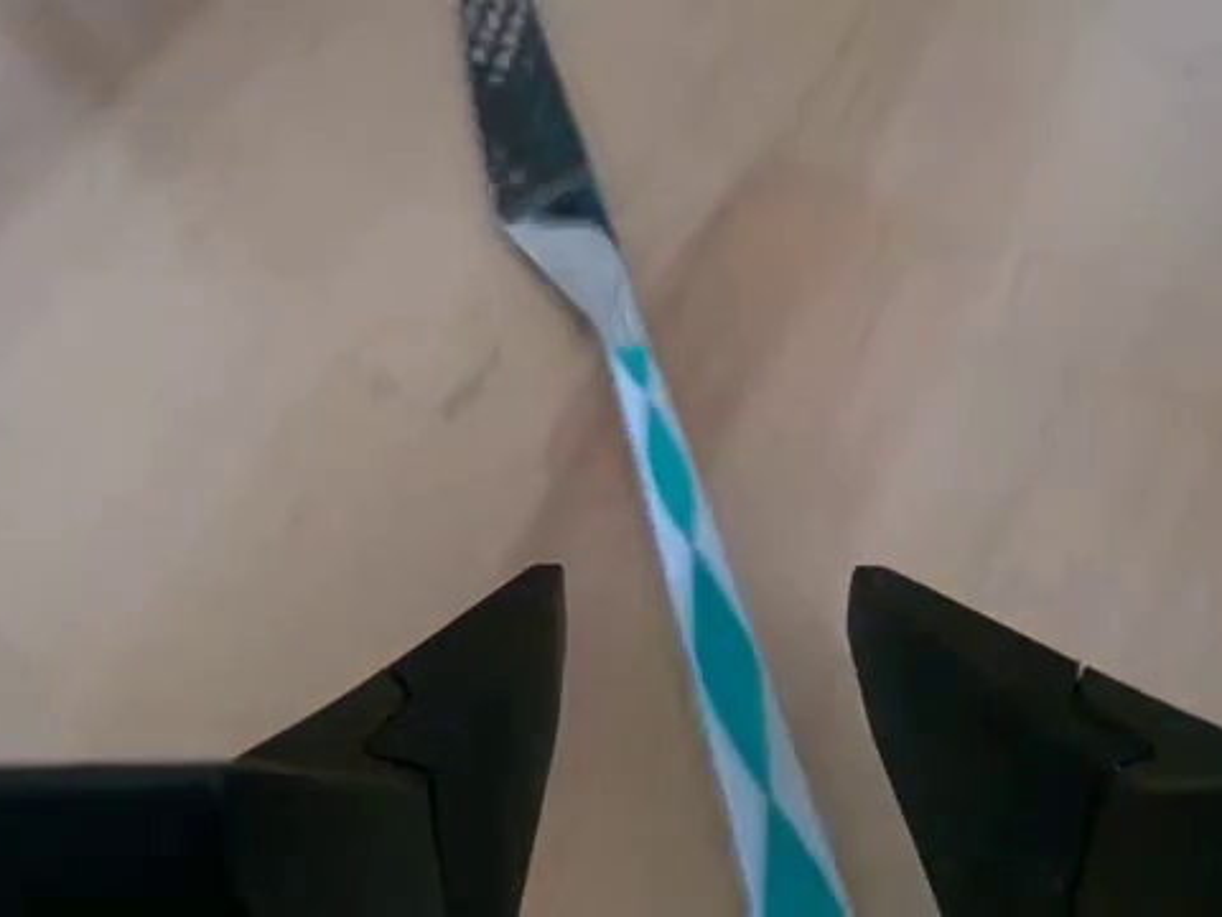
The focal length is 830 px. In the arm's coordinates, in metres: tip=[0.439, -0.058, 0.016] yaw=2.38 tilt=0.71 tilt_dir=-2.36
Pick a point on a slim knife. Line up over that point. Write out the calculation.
Slim knife: at (670, 485)
Spot straight below the gripper: (705, 625)
Error right in the picture ≈ -0.005 m
Error up in the picture ≈ 0.021 m
Picture right, in the arm's axes = (cos(yaw), sin(yaw)) = (cos(2.38), sin(2.38)) = (-0.724, 0.690)
Picture up, in the arm's axes = (-sin(yaw), cos(yaw)) = (-0.690, -0.724)
Move = error right × picture right + error up × picture up = -0.005 × (-0.724, 0.690) + 0.021 × (-0.690, -0.724) = (-0.011, -0.019) m
Goal = tip + move = (0.439, -0.058) + (-0.011, -0.019) = (0.428, -0.077) m
Distance to move = √((-0.011)² + (-0.019)²) = 0.022 m
Lined up already (within 0.02 m)? 0.022 ≥ 0.02, so no
